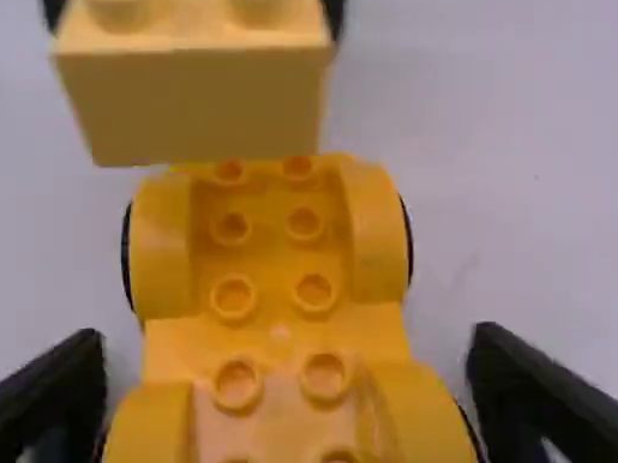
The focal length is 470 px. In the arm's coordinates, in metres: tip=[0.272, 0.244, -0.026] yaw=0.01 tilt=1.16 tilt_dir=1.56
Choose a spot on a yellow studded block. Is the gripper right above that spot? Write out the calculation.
Yellow studded block: at (195, 46)
Where the gripper would land: (289, 353)
Gap right in the picture ≈ -0.013 m
Gap up in the picture ≈ 0.011 m
Picture right, in the arm's axes = (cos(yaw), sin(yaw)) = (cos(0.01), sin(0.01)) = (1.000, 0.010)
Picture up, in the arm's axes = (-sin(yaw), cos(yaw)) = (-0.010, 1.000)
Move = gap right × picture right + gap up × picture up = -0.013 × (1.000, 0.010) + 0.011 × (-0.010, 1.000) = (-0.013, 0.011) m
New position = tip + move = (0.272, 0.244) + (-0.013, 0.011) = (0.259, 0.255) m
Distance to move = √((-0.013)² + 0.011²) = 0.017 m
Lined up (within 0.02 m)? 0.017 < 0.02, so yes
